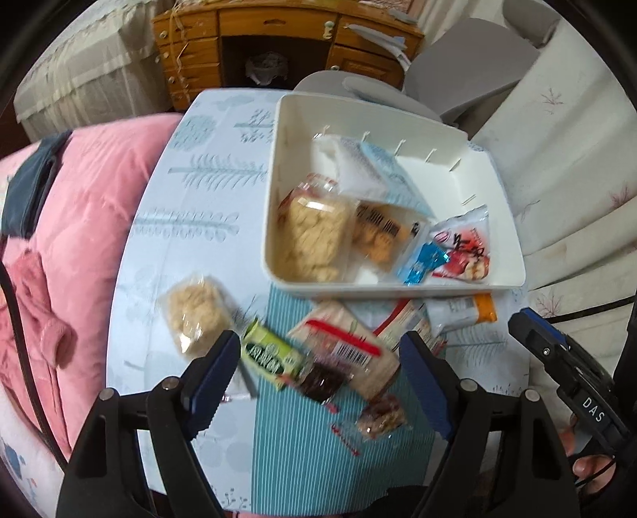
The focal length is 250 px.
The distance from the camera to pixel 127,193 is 16 in.
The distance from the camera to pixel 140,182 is 17 in.
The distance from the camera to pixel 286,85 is 48 in.
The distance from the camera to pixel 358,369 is 10 in.
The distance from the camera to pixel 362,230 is 10 in.
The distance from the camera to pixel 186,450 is 2 in.
